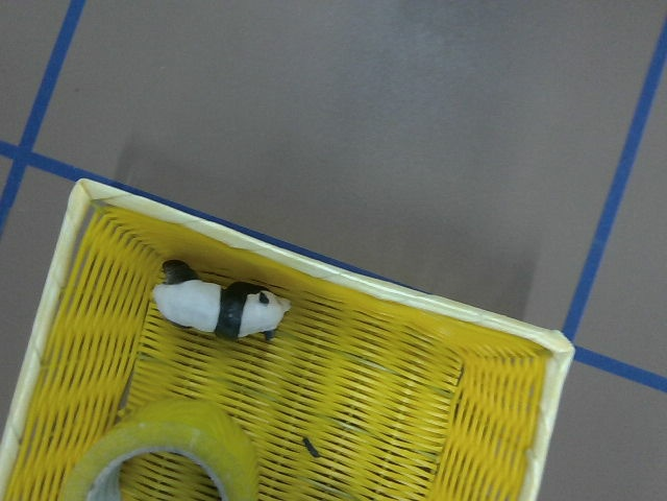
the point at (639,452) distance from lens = 34.2cm
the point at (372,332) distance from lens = 32.9cm
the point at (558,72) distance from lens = 34.3cm
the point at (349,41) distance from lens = 34.1cm
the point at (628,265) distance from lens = 34.3cm
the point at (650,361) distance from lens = 34.3cm
